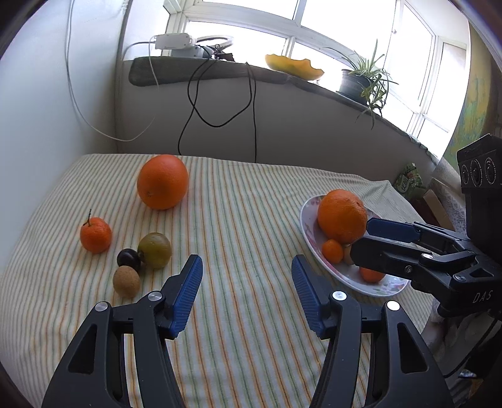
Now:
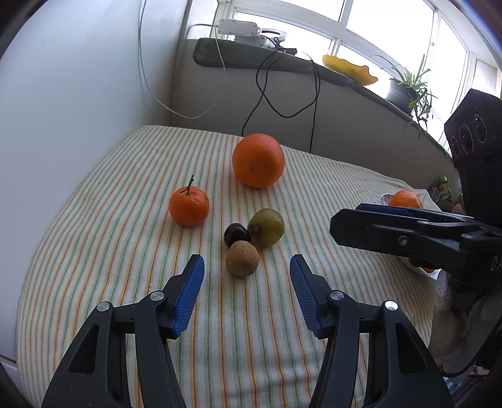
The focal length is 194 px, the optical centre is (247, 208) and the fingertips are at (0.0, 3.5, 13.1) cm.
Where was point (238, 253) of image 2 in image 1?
[116, 278]
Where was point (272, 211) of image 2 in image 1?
[156, 235]
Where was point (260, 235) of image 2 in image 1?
[144, 259]
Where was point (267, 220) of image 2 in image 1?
[147, 245]
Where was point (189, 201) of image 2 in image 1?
[89, 232]
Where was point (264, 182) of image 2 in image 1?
[164, 203]
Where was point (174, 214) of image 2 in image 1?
[83, 244]
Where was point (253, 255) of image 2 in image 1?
[129, 279]
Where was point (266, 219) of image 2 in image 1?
[147, 244]
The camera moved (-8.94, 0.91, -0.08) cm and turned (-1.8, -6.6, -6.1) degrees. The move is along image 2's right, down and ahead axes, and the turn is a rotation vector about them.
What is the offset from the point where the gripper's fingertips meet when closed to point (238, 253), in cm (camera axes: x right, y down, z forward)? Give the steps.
Match in image 1: (116, 278)
Lens distortion: too large to triangulate
Depth: about 13.8 cm
Right of the camera = (x - centre x) * depth / focal length = (238 - 247) * 13.8 / 194 = -0.6 cm
Down from the camera = (y - centre y) * depth / focal length = (253 - 208) * 13.8 / 194 = 3.2 cm
From the fingertips = (right, down, depth) - fingertips = (-0.6, 3.2, 13.8) - (0.0, 3.5, 13.1) = (-0.6, -0.3, 0.7) cm
Between the fingers? maybe
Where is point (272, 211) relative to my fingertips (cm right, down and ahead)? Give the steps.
Match in image 1: (156, 235)
Lens distortion: too large to triangulate
Depth: about 17.3 cm
Right of the camera = (x - centre x) * depth / focal length = (272 - 247) * 17.3 / 194 = 2.2 cm
Down from the camera = (y - centre y) * depth / focal length = (211 - 208) * 17.3 / 194 = 0.3 cm
From the fingertips = (right, down, depth) - fingertips = (2.2, 0.3, 17.3) - (0.0, 3.5, 13.1) = (2.2, -3.2, 4.2) cm
Between the fingers? no
